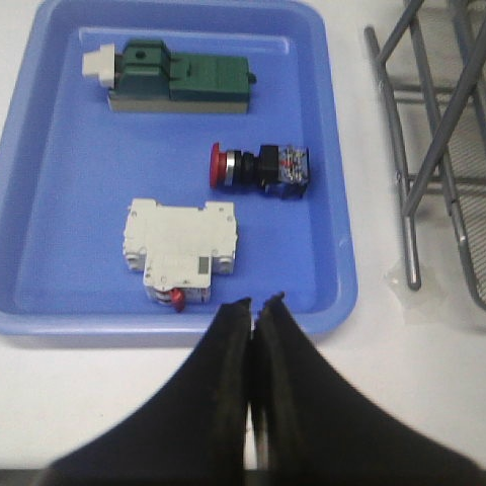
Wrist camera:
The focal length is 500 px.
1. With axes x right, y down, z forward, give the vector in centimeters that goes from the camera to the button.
(0.8, -4.2, 38.0)
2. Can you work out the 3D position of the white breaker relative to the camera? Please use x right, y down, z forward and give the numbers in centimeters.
(-4.4, 2.0, 33.4)
